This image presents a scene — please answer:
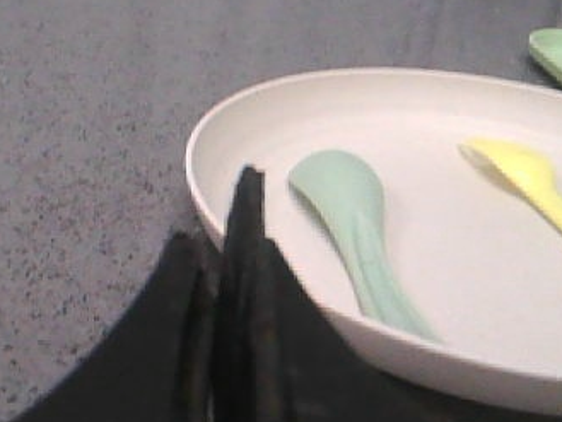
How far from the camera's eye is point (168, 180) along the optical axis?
35.9 cm

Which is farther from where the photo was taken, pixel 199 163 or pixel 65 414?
pixel 199 163

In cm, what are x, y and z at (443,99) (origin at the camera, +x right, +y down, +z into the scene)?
(7.9, -5.4, 41.1)

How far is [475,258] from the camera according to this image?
319 millimetres

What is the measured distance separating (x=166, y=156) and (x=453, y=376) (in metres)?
0.19

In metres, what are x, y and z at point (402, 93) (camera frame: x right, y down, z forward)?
(0.059, -0.058, 0.410)

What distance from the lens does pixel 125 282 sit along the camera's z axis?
0.29 m

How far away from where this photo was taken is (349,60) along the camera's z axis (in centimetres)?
52.9

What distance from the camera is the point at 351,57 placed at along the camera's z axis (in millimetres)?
532

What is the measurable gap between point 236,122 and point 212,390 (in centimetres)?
25.5

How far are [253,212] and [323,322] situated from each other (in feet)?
0.10

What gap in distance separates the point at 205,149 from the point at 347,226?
6.3 cm

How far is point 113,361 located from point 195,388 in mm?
12

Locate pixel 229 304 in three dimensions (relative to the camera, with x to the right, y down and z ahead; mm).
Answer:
(-7, 12, 115)

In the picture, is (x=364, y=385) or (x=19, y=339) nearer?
(x=364, y=385)

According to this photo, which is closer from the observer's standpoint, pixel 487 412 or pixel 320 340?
pixel 320 340

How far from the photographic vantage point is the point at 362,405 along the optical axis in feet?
0.26

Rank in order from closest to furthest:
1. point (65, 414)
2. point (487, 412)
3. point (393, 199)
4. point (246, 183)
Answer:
1. point (65, 414)
2. point (246, 183)
3. point (487, 412)
4. point (393, 199)

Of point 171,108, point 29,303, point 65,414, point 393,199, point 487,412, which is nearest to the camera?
point 65,414

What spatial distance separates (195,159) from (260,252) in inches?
7.84

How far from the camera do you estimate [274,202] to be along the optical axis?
1.109 feet

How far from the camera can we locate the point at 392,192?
35.7 centimetres

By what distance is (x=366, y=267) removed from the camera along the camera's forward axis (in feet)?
0.96
